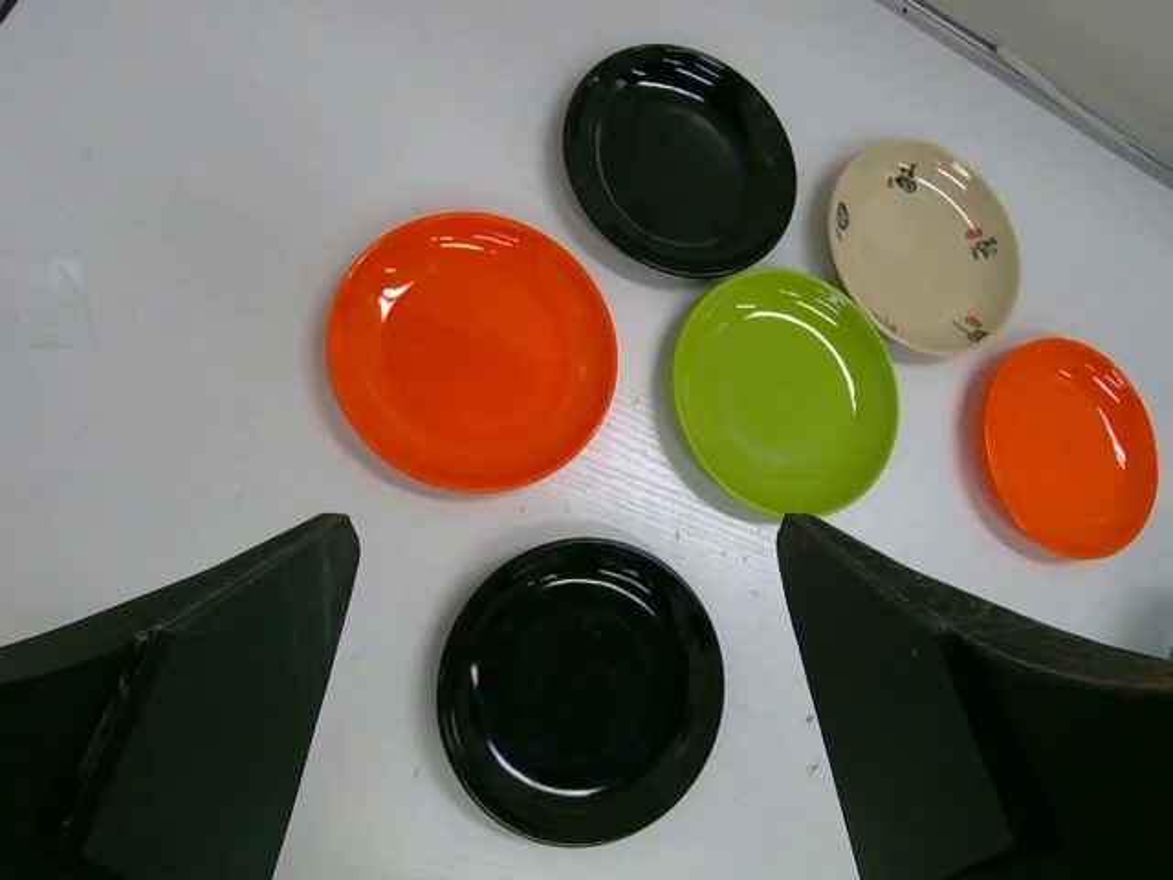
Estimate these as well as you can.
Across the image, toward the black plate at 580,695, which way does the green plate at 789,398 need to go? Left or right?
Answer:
left
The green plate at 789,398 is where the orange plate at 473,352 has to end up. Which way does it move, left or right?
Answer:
right
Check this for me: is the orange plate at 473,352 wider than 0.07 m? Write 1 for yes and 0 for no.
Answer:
1
